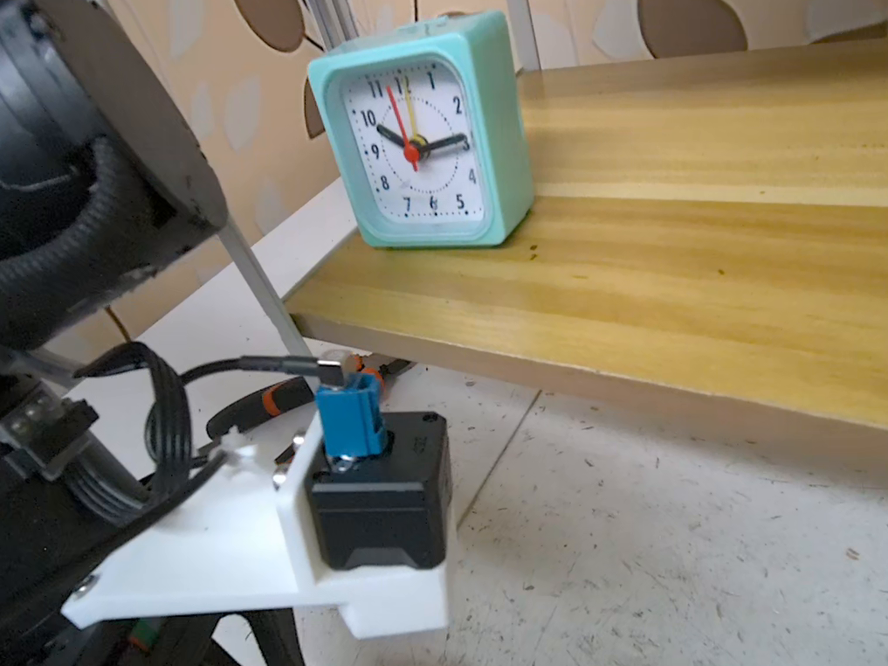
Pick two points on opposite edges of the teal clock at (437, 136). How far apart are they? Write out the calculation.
True size ≈ 6.4 cm
Edge pixels: (334, 154), (522, 122)
Size in the image = sqrt((522 - 334)^2 + (154 - 122)^2) = 191 px
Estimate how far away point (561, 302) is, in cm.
17.5
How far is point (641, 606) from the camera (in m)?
0.278
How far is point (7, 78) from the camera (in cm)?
10.1
